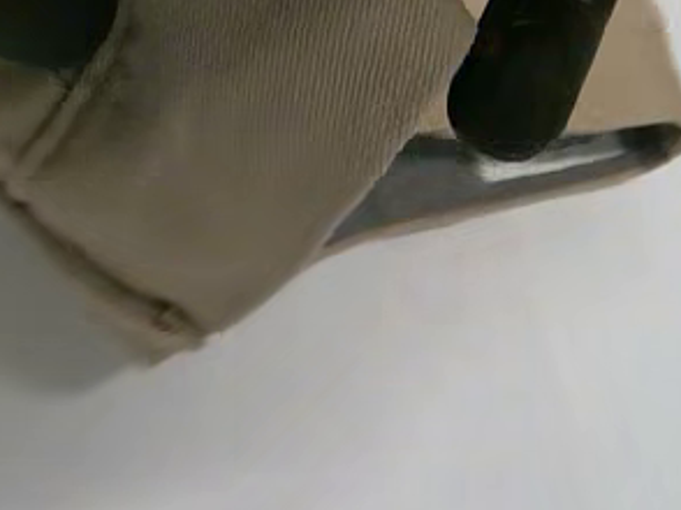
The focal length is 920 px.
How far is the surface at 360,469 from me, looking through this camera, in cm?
26.7 centimeters or so.
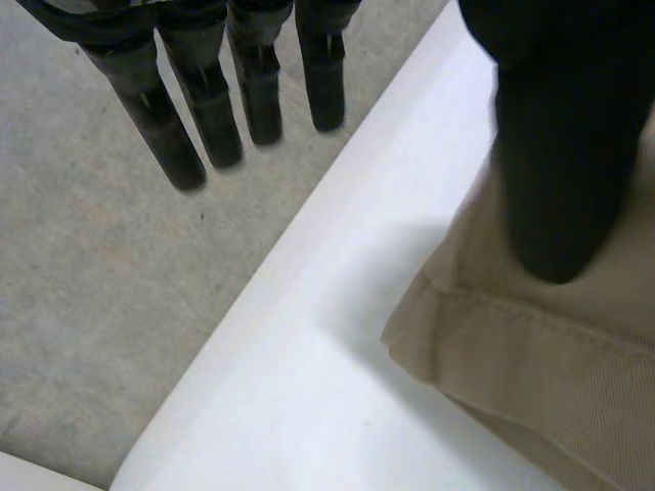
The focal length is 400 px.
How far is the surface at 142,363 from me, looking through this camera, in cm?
51.8 centimeters or so.
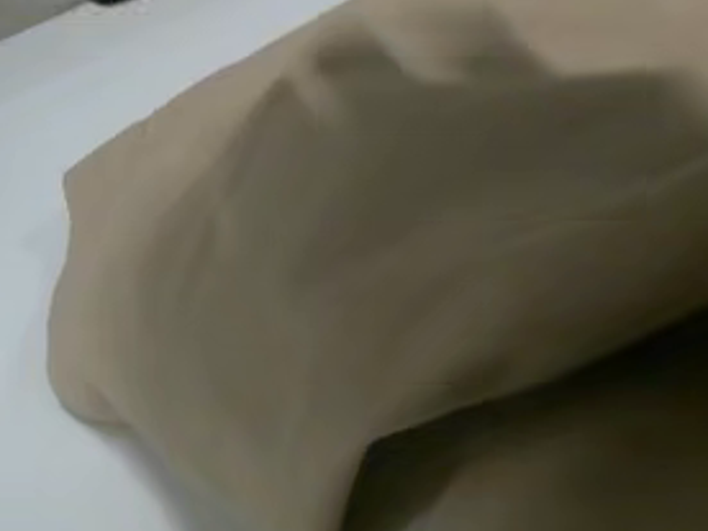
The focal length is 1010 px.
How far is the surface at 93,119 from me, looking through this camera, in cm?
43.3 centimeters or so.
